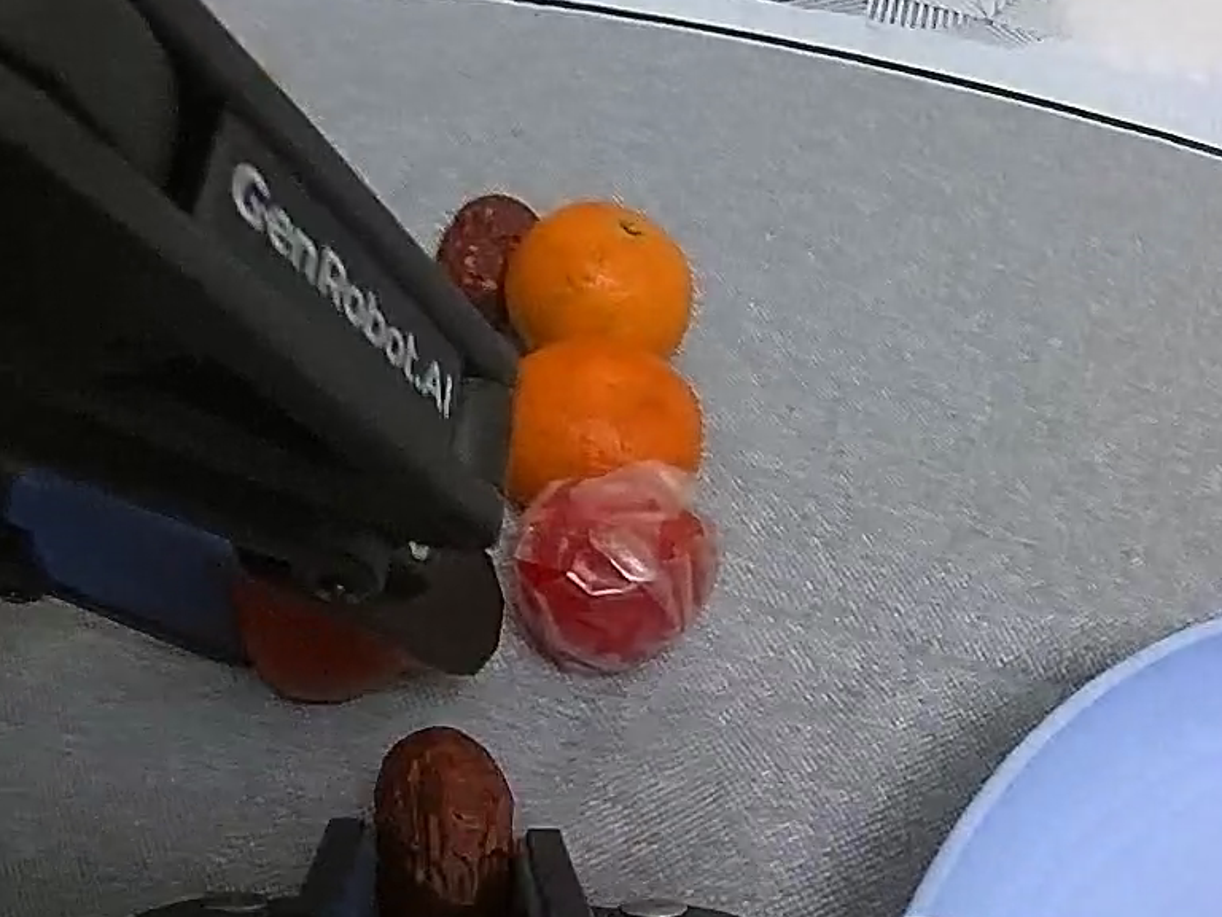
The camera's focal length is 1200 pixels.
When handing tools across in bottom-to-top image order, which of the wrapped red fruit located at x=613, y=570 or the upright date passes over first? the upright date
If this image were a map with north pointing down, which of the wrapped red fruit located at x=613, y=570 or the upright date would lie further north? the upright date
